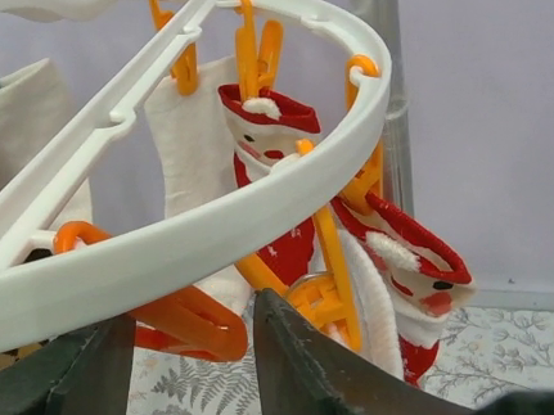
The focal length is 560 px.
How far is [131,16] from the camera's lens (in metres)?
0.473

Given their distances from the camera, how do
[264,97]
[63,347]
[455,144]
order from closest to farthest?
[63,347]
[264,97]
[455,144]

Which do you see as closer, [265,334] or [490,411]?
[490,411]

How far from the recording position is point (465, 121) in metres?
0.503

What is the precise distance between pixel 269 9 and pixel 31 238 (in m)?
0.171

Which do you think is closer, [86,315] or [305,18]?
[86,315]

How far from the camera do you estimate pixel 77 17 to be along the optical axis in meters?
0.261

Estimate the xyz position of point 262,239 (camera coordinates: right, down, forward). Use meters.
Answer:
(-0.004, 0.008, 0.138)

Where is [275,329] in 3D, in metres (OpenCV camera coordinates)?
(-0.001, 0.025, 0.112)

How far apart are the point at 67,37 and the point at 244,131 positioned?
29.2 centimetres

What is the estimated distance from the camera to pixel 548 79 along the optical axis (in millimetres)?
469

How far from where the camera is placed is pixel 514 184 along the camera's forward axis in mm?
541

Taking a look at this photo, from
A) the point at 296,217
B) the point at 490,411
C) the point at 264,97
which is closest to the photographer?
the point at 490,411

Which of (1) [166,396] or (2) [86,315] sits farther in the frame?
(1) [166,396]

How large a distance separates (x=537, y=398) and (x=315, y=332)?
0.245ft

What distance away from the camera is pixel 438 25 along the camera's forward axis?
450 mm

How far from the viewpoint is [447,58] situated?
46.8cm

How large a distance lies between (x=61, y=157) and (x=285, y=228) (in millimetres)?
70

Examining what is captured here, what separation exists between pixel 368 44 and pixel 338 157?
0.246 ft

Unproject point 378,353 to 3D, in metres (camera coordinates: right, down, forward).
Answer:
(0.036, 0.054, 0.209)

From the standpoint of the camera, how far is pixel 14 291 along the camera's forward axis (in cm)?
10.3

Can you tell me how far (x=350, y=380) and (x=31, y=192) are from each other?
0.339ft

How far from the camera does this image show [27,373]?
0.082 m
